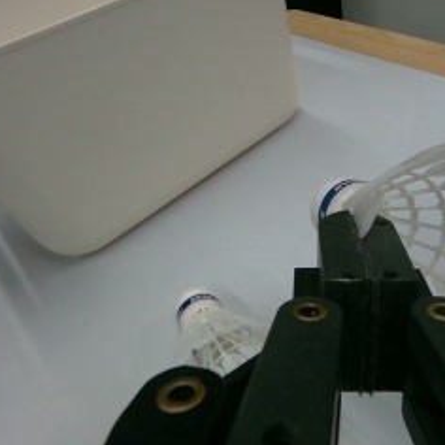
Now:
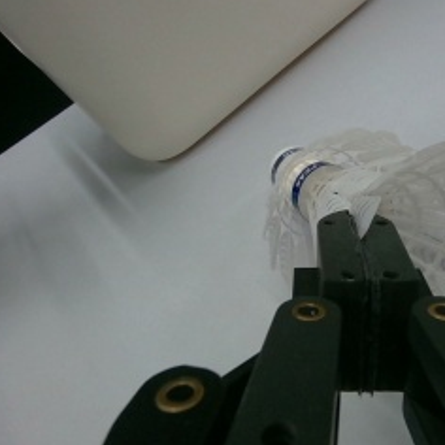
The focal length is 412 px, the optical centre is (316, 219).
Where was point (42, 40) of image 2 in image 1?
out of view
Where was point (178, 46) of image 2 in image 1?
[106, 169]
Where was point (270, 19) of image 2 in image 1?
[196, 146]
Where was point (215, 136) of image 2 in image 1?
[131, 237]
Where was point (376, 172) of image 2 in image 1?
[257, 350]
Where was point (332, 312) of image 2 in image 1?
on the gripper
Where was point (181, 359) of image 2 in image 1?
out of view
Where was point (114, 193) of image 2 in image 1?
[20, 278]
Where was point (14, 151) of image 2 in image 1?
out of view
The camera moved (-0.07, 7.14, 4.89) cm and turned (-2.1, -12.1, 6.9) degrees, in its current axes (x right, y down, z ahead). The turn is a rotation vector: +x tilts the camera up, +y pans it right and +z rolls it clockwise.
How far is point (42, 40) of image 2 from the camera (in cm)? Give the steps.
Same point in image 1: out of view, so can't triangulate
Depth ~ 20.8 cm
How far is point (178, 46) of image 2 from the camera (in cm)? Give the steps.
Same point in image 1: (106, 169)
Lens distortion: small
Corrected for the turn = (106, 169) rotated by (2.1, 12.1, -6.9) degrees = (201, 177)
Parallax in y = 177 - 46 = 131 px
Pixels from centre = 177 - 219 = -42 px
Depth = (focal length * move down - pixels from centre * move ahead) / parallax = (412 * 7.14 - (-42) * 4.89) / 131 = (2941.68 - (-205.38)) / 131 = 3147.06 / 131 = 24.0 cm
